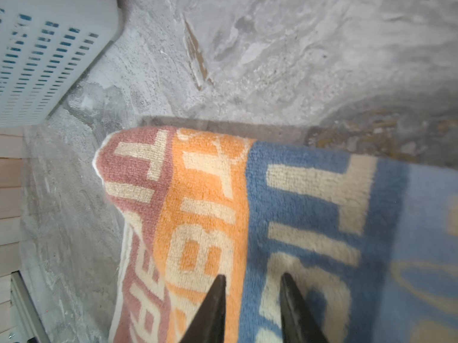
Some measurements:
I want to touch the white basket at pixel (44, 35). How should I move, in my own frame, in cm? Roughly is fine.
16 left, 11 up and 13 forward
